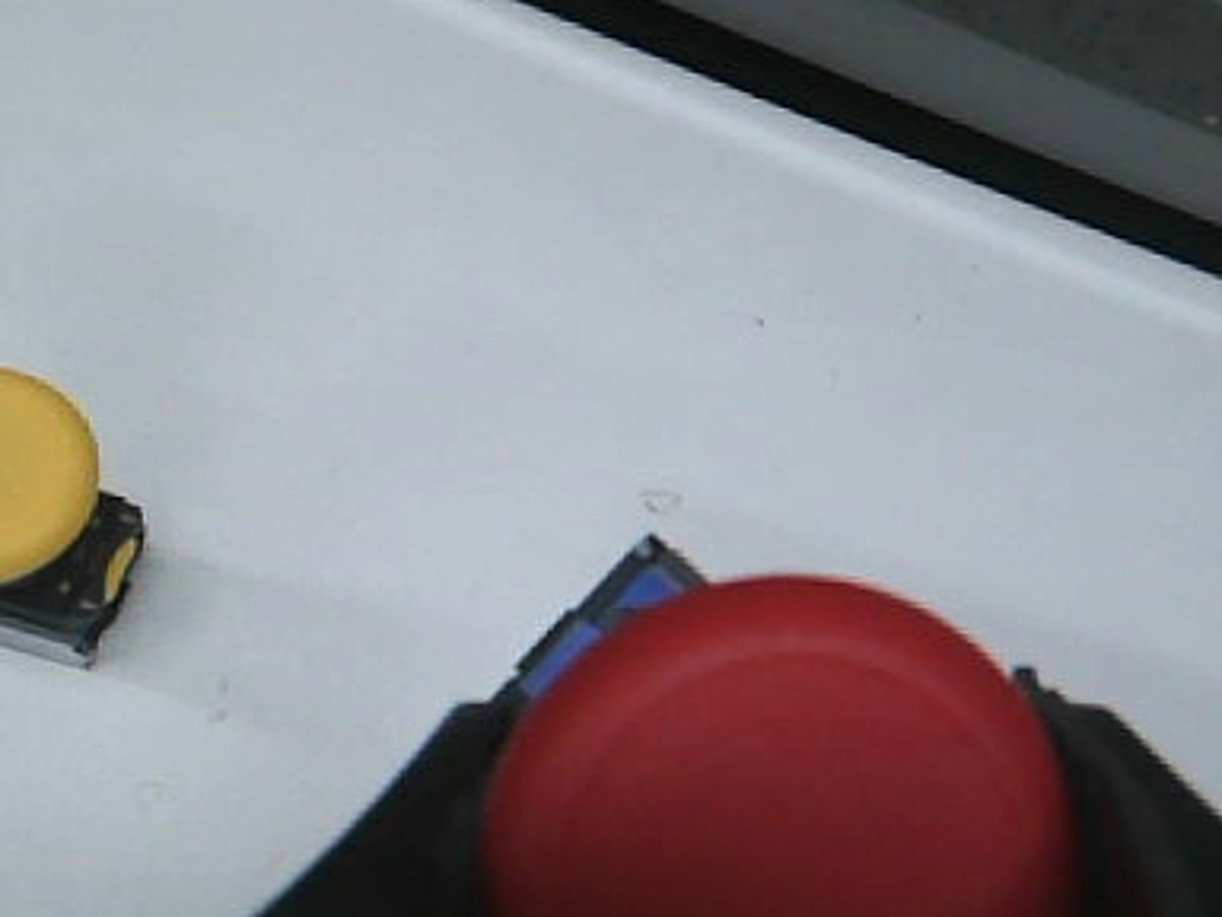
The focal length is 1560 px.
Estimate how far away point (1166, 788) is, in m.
0.11
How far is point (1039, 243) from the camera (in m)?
0.42
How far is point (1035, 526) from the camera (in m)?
0.39
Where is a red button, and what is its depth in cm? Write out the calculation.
Pixel: (781, 838)
Edges: (488, 899), (1074, 899)
Size in pixels = 1074 - 488 = 586 px
Actual size ≈ 3.9 cm
Depth = focal length · actual size / size in pixels = 1560 · 3.9 / 586 = 10.4 cm
